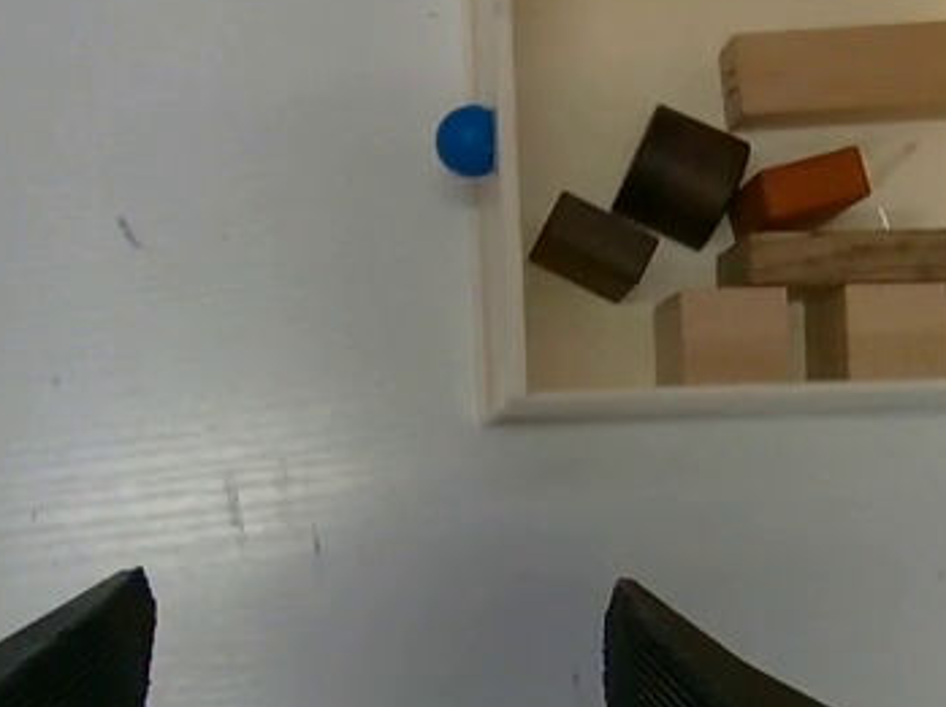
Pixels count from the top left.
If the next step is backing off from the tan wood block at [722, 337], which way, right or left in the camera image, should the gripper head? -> left
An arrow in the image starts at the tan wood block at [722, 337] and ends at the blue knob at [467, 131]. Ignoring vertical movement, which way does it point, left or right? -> left
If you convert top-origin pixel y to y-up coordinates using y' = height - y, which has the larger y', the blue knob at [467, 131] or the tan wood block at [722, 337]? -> the blue knob
